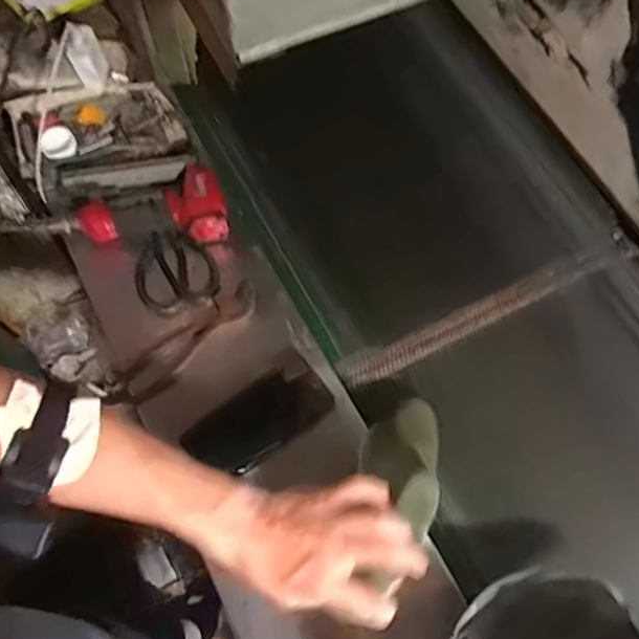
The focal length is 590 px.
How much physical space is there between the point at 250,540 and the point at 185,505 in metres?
0.057

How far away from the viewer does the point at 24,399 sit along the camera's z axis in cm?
40.0

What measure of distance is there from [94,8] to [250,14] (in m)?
0.941

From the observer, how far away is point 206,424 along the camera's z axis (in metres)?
0.671

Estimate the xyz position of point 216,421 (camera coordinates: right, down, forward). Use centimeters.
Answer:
(-11.8, 11.7, 67.4)

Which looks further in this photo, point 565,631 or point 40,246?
point 40,246

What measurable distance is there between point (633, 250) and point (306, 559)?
2.173ft

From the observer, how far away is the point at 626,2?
92.1 centimetres

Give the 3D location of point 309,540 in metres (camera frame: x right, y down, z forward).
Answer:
(-0.008, 0.171, 0.451)

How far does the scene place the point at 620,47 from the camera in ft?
3.045

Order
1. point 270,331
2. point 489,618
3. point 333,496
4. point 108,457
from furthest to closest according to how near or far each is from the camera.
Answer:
point 270,331 → point 489,618 → point 333,496 → point 108,457

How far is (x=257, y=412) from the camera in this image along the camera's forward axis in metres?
0.682

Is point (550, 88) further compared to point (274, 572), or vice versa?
point (550, 88)

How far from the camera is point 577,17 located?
94.7 centimetres

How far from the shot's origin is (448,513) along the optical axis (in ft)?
2.255

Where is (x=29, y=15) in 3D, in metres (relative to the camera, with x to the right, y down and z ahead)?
(-0.500, -0.525, 1.053)

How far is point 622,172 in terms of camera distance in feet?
2.920

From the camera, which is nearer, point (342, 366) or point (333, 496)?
point (333, 496)

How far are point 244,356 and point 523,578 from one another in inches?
15.24

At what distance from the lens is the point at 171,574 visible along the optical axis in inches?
52.71

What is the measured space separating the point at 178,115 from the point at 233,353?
16.60 inches

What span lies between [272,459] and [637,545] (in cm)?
54.5

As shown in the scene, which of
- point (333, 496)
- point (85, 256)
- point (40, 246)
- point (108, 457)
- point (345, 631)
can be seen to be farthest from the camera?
point (40, 246)
